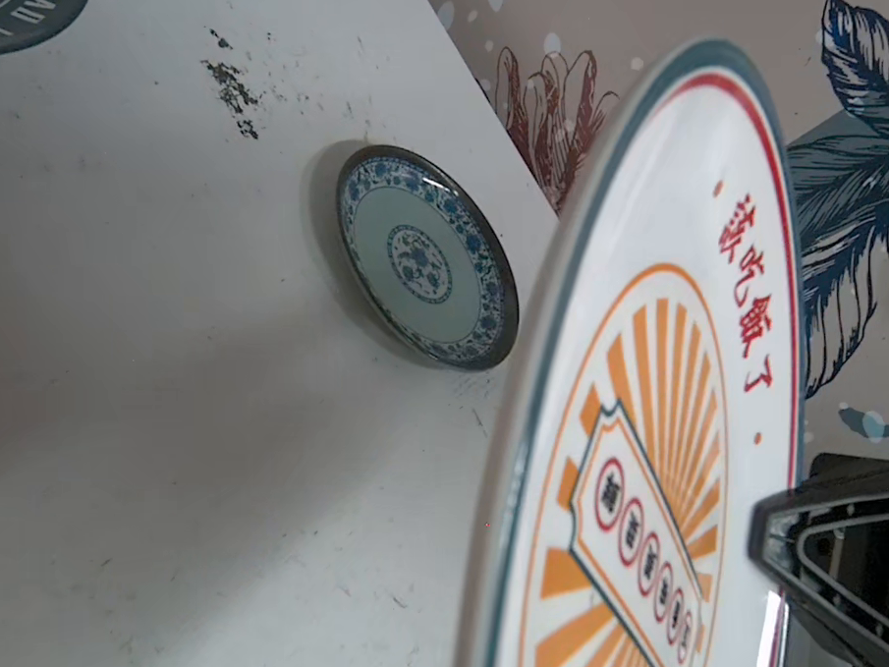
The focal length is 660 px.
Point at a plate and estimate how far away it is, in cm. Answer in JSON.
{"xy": [429, 262], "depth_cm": 44.0}
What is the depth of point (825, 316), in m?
0.599
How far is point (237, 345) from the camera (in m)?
0.307
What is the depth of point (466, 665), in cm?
6.5
